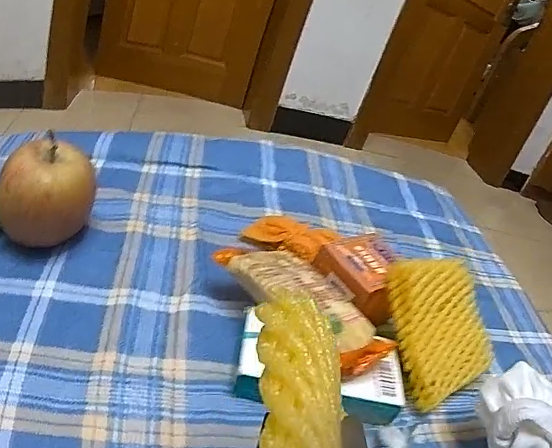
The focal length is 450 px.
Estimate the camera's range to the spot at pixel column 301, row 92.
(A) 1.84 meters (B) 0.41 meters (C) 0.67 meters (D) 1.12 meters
(A) 1.84 meters
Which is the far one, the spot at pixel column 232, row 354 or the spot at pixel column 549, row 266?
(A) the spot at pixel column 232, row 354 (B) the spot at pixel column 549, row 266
(B) the spot at pixel column 549, row 266
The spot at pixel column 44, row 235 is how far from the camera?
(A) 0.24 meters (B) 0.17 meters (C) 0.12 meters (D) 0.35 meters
(A) 0.24 meters
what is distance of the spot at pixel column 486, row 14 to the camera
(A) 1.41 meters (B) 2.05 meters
(B) 2.05 meters
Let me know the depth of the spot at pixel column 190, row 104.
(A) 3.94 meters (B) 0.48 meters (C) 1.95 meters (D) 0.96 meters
(C) 1.95 meters
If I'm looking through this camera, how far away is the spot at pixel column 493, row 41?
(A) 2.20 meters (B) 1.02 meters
(A) 2.20 meters
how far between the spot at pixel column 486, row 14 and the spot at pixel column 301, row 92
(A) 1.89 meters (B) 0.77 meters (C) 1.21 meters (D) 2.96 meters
(C) 1.21 meters
